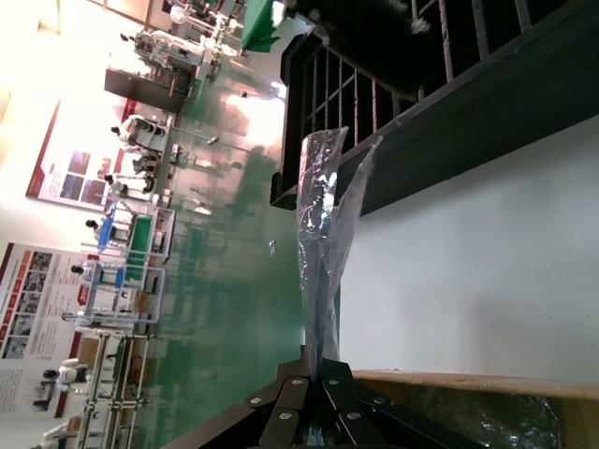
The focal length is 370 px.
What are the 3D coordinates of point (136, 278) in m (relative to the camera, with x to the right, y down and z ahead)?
(-2.684, 0.928, 6.106)

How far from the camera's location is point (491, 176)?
1.500 feet

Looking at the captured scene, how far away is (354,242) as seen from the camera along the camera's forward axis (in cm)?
66.9

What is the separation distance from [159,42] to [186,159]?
6.368ft

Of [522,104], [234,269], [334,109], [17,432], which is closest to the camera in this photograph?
[522,104]

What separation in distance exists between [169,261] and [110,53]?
3.829 m

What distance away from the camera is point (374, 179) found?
523mm

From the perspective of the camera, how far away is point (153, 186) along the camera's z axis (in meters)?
4.761

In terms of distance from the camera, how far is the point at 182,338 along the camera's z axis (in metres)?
4.715

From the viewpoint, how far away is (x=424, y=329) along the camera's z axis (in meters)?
0.494

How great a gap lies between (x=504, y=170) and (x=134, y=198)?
6.614 m

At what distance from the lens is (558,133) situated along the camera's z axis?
0.397 m

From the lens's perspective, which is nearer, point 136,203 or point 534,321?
point 534,321

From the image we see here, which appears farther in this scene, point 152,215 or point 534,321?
point 152,215

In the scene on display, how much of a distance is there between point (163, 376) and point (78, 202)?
3.507 m

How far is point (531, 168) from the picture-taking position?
1.363 ft

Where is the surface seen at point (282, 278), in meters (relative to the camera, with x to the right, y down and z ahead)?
(-0.109, 0.408, 2.706)

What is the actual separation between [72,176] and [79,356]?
3099mm

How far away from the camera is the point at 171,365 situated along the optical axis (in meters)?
4.867

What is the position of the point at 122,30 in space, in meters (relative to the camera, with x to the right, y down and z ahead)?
(-3.222, -3.545, 6.694)

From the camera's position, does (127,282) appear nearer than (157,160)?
No

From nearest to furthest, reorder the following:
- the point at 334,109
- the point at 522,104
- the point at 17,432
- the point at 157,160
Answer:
1. the point at 522,104
2. the point at 334,109
3. the point at 157,160
4. the point at 17,432

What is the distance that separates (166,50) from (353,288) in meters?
6.056
